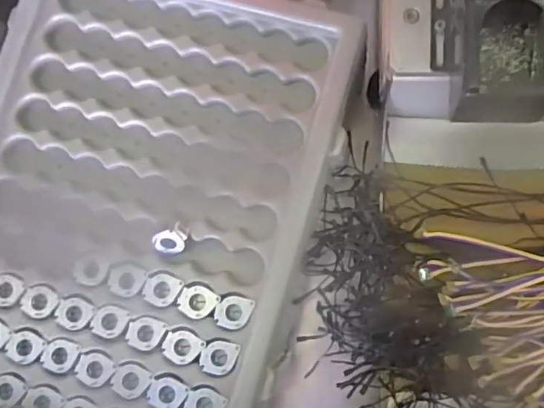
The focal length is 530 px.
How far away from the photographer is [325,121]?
0.407 metres

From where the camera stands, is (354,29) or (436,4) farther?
(354,29)

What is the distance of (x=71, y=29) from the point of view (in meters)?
0.471

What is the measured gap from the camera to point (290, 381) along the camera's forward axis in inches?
22.94

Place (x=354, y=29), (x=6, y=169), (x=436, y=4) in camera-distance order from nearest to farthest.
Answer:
(x=436, y=4), (x=354, y=29), (x=6, y=169)

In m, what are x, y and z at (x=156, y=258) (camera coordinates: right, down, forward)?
(-0.089, 0.043, 0.425)

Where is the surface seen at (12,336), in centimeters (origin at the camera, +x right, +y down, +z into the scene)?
(-20.3, 10.5, 43.8)

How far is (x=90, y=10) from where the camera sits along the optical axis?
47.3cm

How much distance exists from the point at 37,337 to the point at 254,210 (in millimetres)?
198

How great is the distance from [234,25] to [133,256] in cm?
20.9

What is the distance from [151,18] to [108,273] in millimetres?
218

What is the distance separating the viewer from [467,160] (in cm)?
44.2

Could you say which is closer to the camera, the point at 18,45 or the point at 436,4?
the point at 436,4

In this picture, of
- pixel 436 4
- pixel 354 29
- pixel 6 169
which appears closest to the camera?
pixel 436 4

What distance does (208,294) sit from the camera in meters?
0.416

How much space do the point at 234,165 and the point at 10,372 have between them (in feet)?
0.783

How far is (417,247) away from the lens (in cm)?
43.1

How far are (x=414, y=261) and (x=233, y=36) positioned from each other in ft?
0.791

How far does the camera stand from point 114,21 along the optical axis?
0.466 metres

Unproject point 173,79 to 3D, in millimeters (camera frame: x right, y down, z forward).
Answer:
(-80, -103, 446)

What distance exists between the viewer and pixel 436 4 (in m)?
0.347

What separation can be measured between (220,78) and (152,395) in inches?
10.15
